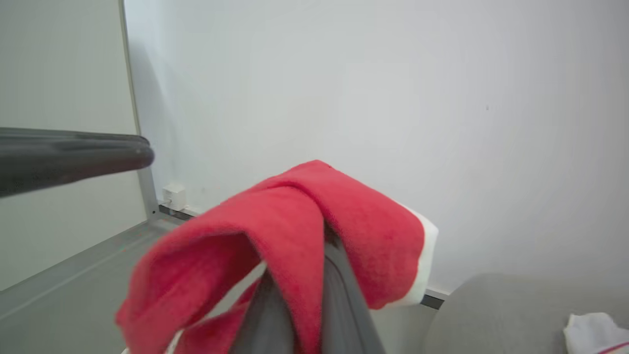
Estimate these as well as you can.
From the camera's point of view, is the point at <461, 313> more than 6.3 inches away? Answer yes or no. yes
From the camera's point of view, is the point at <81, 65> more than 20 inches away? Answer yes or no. yes
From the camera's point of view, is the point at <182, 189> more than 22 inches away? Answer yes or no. yes
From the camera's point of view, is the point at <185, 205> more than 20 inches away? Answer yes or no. yes
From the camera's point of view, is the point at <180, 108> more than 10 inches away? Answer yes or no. yes
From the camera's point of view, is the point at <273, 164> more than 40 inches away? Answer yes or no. no
